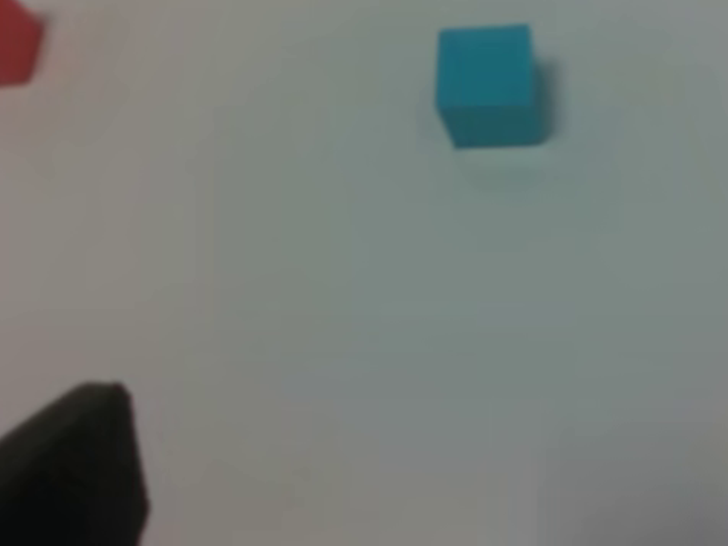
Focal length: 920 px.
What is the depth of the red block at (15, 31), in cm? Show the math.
Physical size: about 4.2 cm
Endpoints: (15, 0), (15, 84)
Size in pixels = 84 - 0 = 84 px
Distance from the camera = focal length * physical size / size in pixels = 920 * 4.2 / 84 = 46.0 cm
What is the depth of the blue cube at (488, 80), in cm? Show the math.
Physical size: about 5.1 cm
Endpoints: (485, 29), (492, 146)
Size in pixels = sqrt((492 - 485)^2 + (146 - 29)^2) = 117 px
Distance from the camera = focal length * physical size / size in pixels = 920 * 5.1 / 117 = 40.1 cm
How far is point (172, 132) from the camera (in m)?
0.445
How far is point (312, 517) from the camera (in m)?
0.344
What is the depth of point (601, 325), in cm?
36.1
